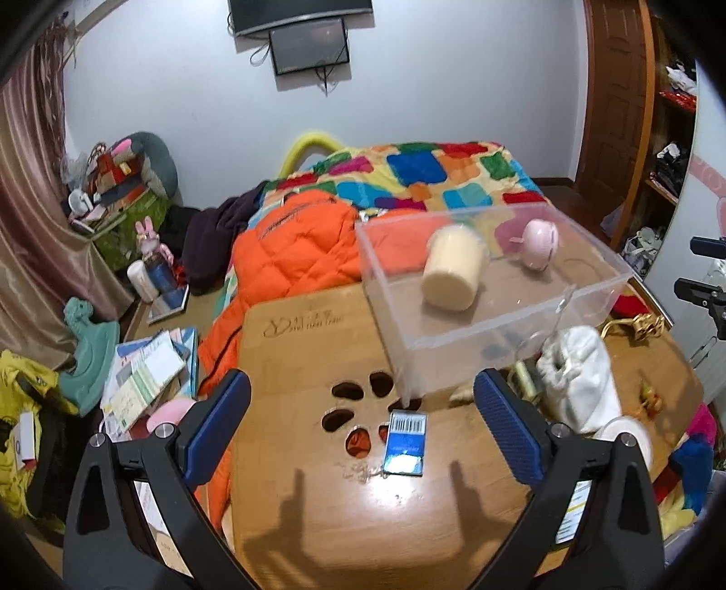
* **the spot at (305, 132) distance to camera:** 1387 millimeters
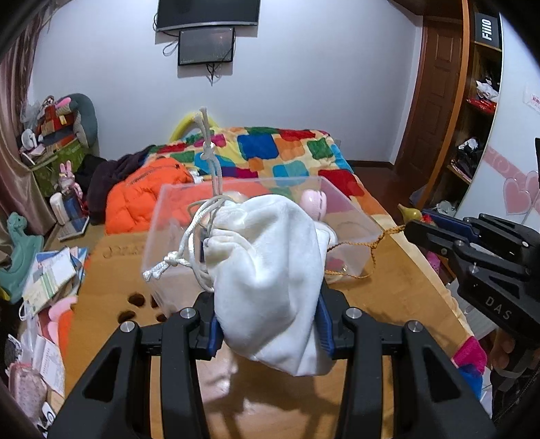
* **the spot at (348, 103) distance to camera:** 1650 millimeters
